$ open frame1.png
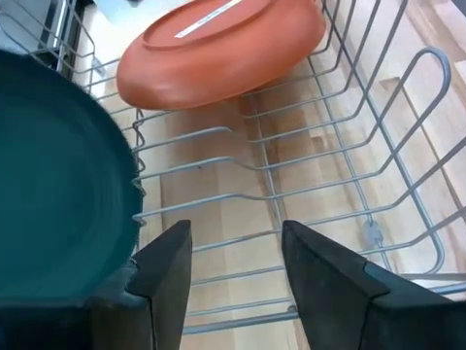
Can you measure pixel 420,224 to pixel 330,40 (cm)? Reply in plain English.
About 18.8 centimeters apart.
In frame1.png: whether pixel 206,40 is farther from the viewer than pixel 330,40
No
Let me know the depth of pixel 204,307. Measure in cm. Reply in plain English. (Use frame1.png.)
23.2 centimeters.
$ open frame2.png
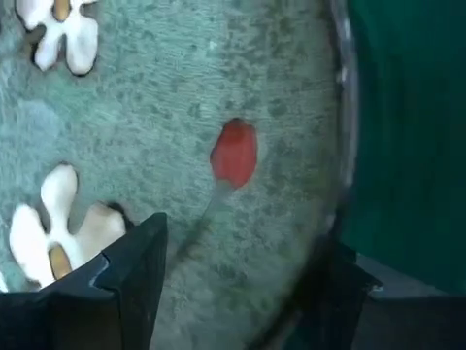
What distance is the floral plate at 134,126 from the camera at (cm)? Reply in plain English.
Roughly 12.6 centimeters from the viewpoint.
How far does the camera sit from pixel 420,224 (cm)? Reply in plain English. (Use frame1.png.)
The depth is 22.7 centimeters.
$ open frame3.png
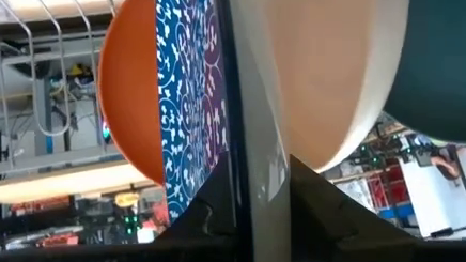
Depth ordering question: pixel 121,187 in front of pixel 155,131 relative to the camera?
No
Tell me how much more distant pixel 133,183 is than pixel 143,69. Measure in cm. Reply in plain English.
My estimate is 196.6 centimeters.
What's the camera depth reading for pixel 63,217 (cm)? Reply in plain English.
Looks like 250.8 centimeters.
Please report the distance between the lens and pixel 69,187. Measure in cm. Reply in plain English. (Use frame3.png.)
About 187.5 centimeters from the camera.
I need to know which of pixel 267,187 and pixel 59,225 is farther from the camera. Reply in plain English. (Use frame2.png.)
It would be pixel 59,225.
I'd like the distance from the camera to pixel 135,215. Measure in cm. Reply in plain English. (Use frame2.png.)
It's 12.8 centimeters away.
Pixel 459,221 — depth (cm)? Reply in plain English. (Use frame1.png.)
Roughly 22.3 centimeters.
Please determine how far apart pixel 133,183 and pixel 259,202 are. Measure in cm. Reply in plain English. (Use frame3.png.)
227.4 centimeters or so.
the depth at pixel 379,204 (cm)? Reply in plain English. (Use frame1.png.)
That's 23.9 centimeters.
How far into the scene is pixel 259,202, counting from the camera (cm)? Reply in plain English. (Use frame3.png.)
Estimated at 7.1 centimeters.
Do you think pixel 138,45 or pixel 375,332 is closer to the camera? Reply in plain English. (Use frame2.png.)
Closer: pixel 375,332
